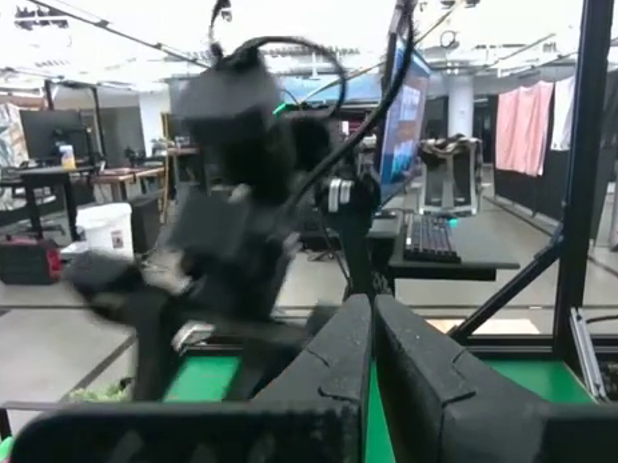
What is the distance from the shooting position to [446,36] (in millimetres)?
4796

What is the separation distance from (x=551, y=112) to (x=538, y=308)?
3.160 meters

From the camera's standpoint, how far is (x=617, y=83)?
3.886m

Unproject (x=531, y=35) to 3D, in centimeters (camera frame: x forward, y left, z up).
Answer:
(475.3, -252.1, 222.0)

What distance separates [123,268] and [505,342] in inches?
30.50

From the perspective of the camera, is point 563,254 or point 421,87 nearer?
point 563,254

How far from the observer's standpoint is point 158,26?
4.927 meters

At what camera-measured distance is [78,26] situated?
501.3 centimetres

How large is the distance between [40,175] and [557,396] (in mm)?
4595

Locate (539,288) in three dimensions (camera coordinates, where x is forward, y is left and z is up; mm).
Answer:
(3255, -1799, -447)

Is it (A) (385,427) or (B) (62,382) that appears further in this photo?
(B) (62,382)

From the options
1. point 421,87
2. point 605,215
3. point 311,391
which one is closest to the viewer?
point 311,391

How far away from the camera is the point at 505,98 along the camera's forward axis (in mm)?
5455

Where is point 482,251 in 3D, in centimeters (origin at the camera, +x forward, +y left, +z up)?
(127.2, -52.2, -6.0)

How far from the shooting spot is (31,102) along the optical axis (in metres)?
5.334

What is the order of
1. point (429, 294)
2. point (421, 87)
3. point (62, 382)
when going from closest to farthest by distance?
point (421, 87) → point (62, 382) → point (429, 294)

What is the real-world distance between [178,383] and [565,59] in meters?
5.776

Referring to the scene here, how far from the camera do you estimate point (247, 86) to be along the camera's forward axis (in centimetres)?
26.4

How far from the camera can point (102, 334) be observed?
2923 mm

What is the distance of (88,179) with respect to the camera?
4.525 meters

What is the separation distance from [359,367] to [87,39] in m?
6.046

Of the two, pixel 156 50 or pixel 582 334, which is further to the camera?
pixel 156 50

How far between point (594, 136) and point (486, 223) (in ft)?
3.231
